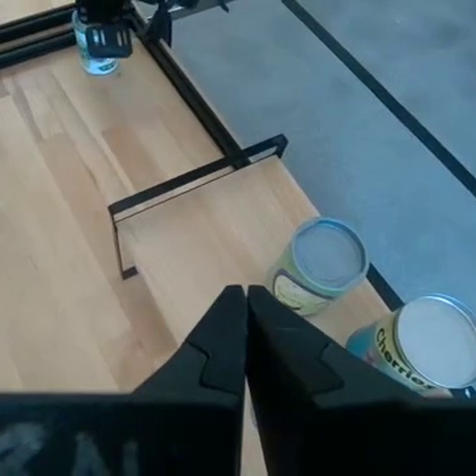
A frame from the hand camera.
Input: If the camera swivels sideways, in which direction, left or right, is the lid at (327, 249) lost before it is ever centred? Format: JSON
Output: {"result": "left"}
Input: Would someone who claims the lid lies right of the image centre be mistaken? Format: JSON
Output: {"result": "no"}
